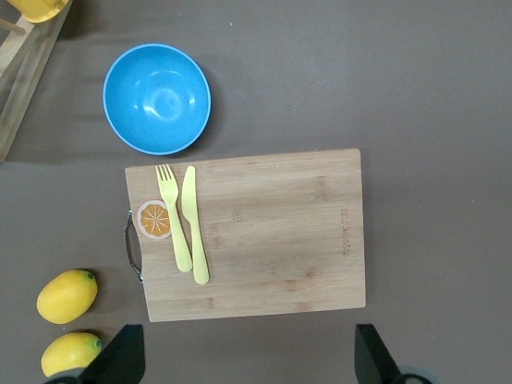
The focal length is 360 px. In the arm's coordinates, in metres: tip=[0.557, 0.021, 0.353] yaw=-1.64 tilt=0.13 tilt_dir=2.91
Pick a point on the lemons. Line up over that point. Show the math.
Lemons: at (67, 294)
Spot straight below the gripper: (270, 188)
Offset right in the image ≈ -0.283 m
Offset up in the image ≈ -0.137 m
Image right, in the arm's axes = (cos(yaw), sin(yaw)) = (cos(-1.64), sin(-1.64)) = (-0.069, -0.998)
Image up, in the arm's axes = (-sin(yaw), cos(yaw)) = (0.998, -0.069)
Move = offset right × image right + offset up × image up = -0.283 × (-0.069, -0.998) + (-0.137) × (0.998, -0.069) = (-0.117, 0.292) m
New position = tip + move = (0.557, 0.021) + (-0.117, 0.292) = (0.440, 0.313) m
Distance to move = √((-0.117)² + 0.292²) = 0.315 m
Lined up before moving (within 0.02 m)? 0.315 ≥ 0.02, so no
